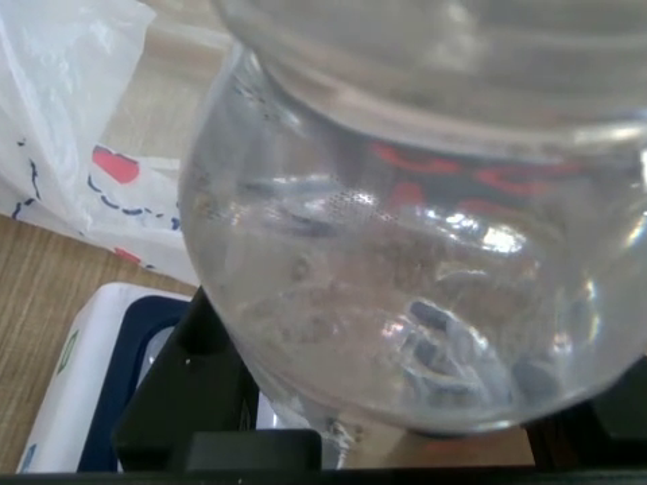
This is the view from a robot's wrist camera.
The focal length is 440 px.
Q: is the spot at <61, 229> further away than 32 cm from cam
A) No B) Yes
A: A)
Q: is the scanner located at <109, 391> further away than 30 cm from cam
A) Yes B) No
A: B)
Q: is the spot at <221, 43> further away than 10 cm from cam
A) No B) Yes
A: B)
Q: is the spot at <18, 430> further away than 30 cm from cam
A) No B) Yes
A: A)
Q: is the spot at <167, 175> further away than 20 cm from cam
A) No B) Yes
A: B)
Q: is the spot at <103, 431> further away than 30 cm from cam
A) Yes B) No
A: B)
